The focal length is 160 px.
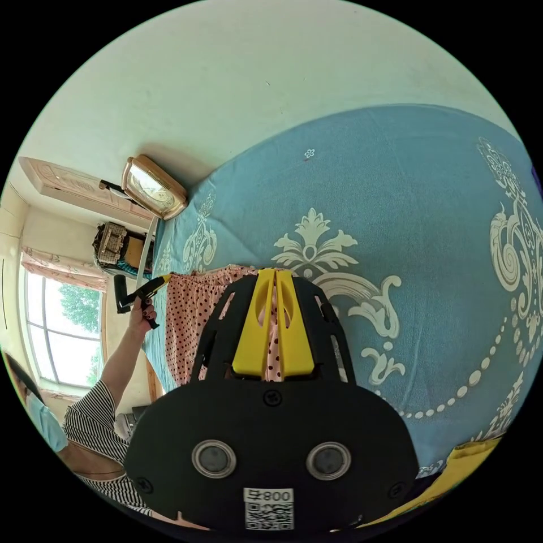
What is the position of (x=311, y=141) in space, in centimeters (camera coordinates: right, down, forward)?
(7.5, -26.8, 24.4)

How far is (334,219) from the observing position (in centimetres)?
20.2

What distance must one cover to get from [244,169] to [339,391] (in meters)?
0.47

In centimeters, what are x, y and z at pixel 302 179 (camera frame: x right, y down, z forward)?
(4.9, -16.9, 24.6)

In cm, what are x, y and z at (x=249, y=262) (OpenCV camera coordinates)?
(-4.7, -2.5, 29.0)

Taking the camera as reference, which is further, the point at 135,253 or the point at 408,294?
the point at 135,253

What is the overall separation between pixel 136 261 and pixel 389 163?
8.240ft

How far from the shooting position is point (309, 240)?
8.74 inches

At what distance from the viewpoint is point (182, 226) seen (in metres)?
0.58

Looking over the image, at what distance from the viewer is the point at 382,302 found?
0.499 feet

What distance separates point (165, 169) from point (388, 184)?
2.530 ft

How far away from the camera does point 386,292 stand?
151mm

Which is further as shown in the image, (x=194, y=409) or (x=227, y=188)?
(x=227, y=188)

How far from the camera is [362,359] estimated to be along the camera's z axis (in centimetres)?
15.3

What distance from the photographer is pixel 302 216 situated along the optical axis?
23.4 centimetres

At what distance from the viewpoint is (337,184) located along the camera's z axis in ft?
0.67

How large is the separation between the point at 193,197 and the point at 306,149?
1.680 feet

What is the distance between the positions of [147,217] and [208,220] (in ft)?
5.10

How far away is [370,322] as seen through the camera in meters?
0.16

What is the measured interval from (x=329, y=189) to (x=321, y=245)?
0.299ft

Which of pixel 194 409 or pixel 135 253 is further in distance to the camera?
pixel 135 253

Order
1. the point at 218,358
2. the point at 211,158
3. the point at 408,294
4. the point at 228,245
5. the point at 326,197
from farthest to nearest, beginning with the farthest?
the point at 211,158 > the point at 228,245 > the point at 326,197 > the point at 408,294 > the point at 218,358

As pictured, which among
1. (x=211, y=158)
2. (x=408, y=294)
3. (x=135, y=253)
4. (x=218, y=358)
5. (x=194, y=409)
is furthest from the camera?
(x=135, y=253)
